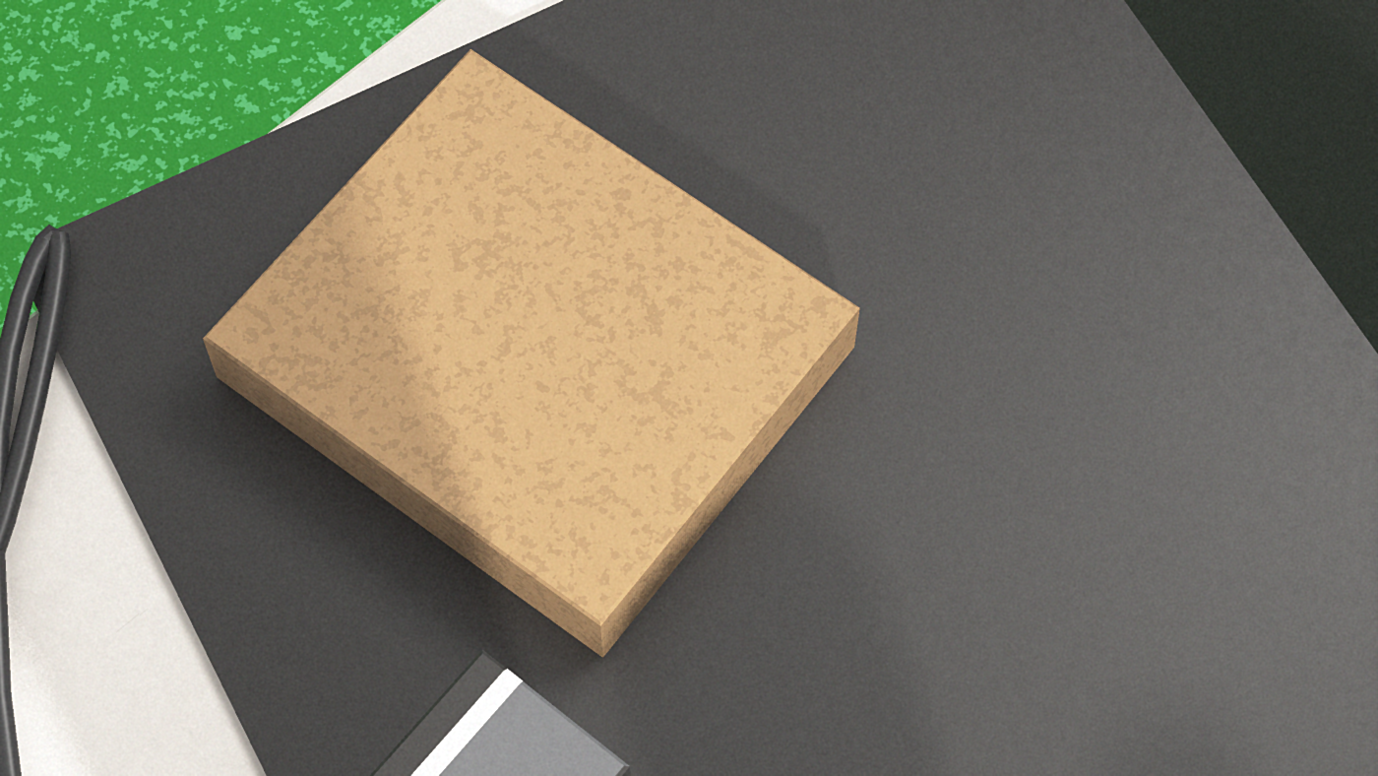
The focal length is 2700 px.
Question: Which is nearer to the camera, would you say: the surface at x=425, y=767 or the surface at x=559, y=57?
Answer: surface at x=425, y=767

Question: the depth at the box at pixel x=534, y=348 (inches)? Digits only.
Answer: 28.4

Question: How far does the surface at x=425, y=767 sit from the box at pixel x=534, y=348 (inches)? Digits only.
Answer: 8.9

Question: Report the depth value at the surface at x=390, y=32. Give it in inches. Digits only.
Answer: 62.2

